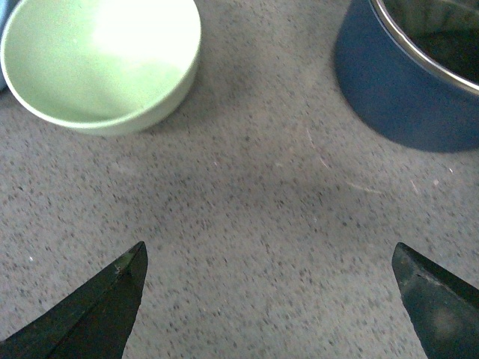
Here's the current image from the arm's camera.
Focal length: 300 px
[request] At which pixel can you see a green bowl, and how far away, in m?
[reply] (101, 63), 0.26 metres
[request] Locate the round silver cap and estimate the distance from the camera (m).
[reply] not found
